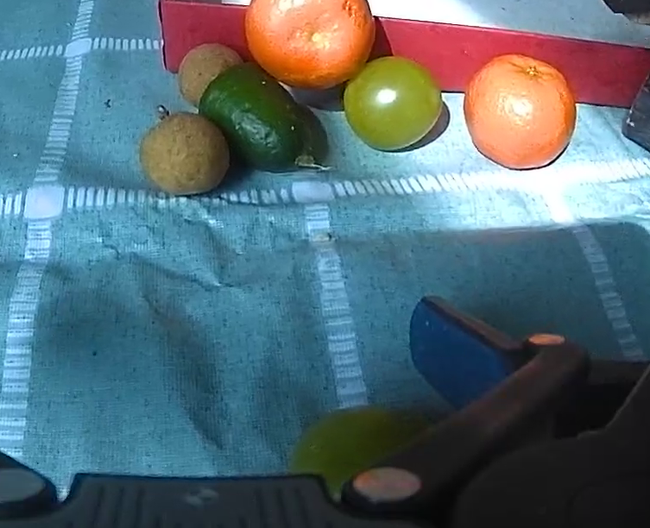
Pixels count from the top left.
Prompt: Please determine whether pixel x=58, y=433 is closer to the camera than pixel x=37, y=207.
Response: yes

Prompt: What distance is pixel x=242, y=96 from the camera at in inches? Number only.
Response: 8.1

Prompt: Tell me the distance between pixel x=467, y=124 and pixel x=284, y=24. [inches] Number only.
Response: 3.2

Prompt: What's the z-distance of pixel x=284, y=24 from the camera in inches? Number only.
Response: 7.9

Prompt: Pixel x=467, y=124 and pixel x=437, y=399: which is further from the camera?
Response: pixel x=467, y=124

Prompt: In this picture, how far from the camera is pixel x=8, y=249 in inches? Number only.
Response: 7.3

